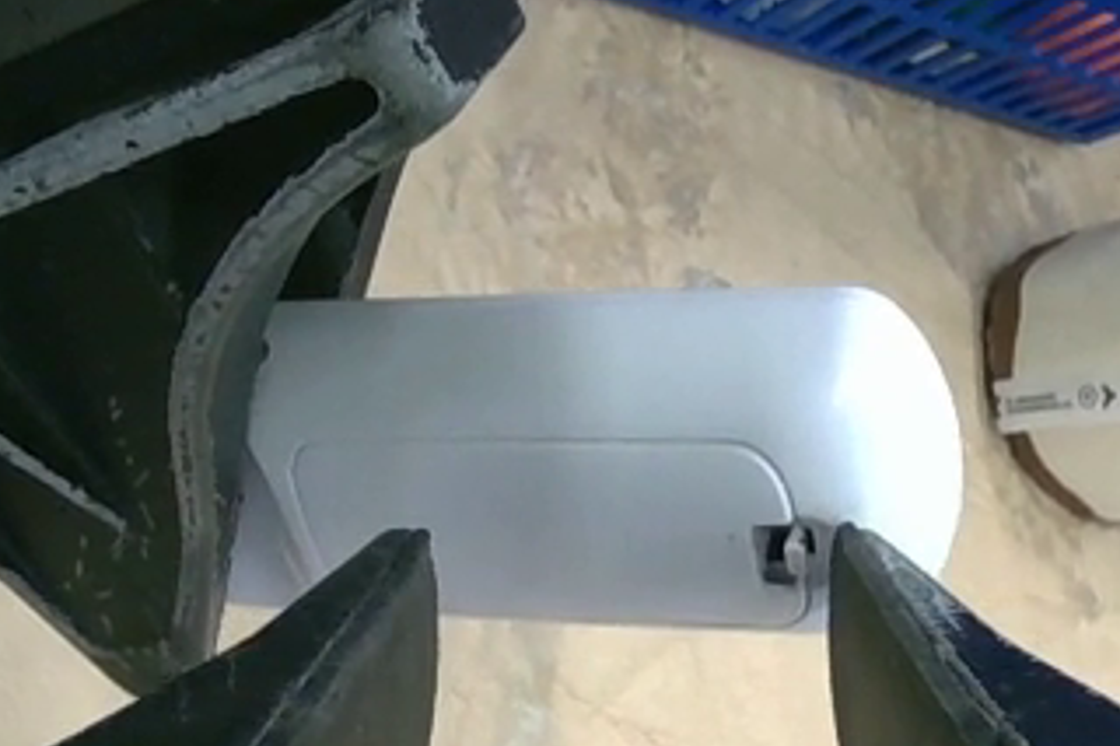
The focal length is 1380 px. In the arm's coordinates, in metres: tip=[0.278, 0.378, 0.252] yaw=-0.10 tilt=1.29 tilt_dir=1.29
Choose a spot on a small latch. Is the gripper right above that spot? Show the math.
Small latch: pixel (782, 551)
Going straight down, the gripper lands at: (594, 571)
Error right in the image ≈ 0.014 m
Error up in the image ≈ 0.000 m
Image right, in the arm's axes = (cos(yaw), sin(yaw)) = (cos(-0.10), sin(-0.10)) = (0.995, -0.100)
Image up, in the arm's axes = (-sin(yaw), cos(yaw)) = (0.100, 0.995)
Move = error right · image right + error up · image up = 0.014 · (0.995, -0.100) + 0.000 · (0.100, 0.995) = (0.014, -0.001) m
Goal = tip + move = (0.278, 0.378) + (0.014, -0.001) = (0.292, 0.377) m
Length of the move = √(0.014² + (-0.001)²) = 0.014 m
Lined up (within 0.02 m)? 0.014 < 0.02, so yes
